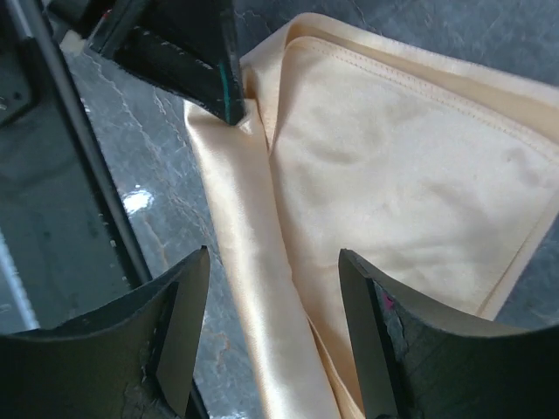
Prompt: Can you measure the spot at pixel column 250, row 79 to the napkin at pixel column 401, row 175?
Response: about 113 mm

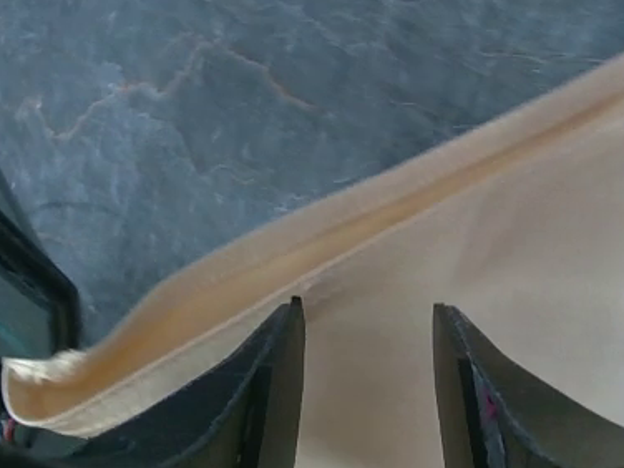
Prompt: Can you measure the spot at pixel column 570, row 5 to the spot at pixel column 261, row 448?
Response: about 148 mm

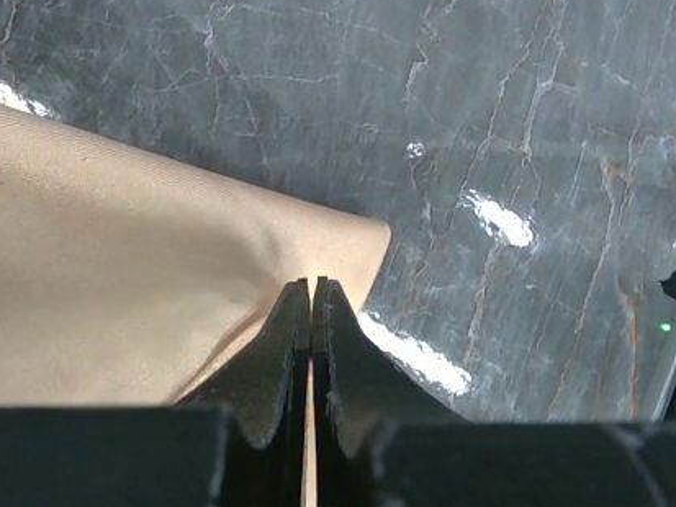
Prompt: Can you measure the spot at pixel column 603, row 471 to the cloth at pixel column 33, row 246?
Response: about 118 mm

